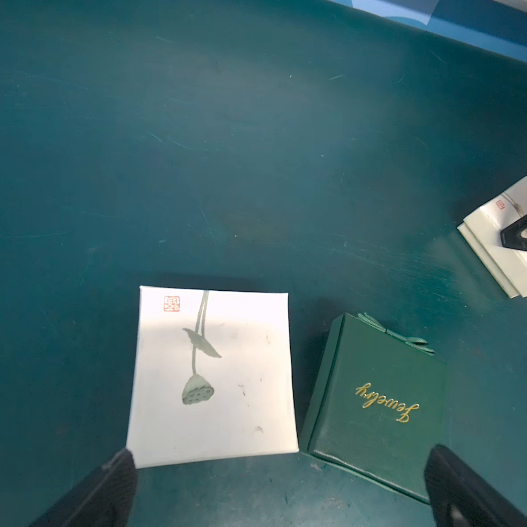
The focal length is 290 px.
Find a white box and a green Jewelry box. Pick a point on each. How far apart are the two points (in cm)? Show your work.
White box: pixel (213, 403), depth ≈ 15.3 cm
Green Jewelry box: pixel (371, 427), depth ≈ 17.3 cm
Gap in the image plane ≈ 9.1 cm
Depth gap = 17.3 - 15.3 = 2.0 cm
Total distance = √(gap in the image plane² + depth gap²) = √(9.1² + 2.0²) = 9.3 cm
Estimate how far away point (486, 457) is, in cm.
22.3
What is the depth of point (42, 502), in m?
0.150
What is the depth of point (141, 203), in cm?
21.7
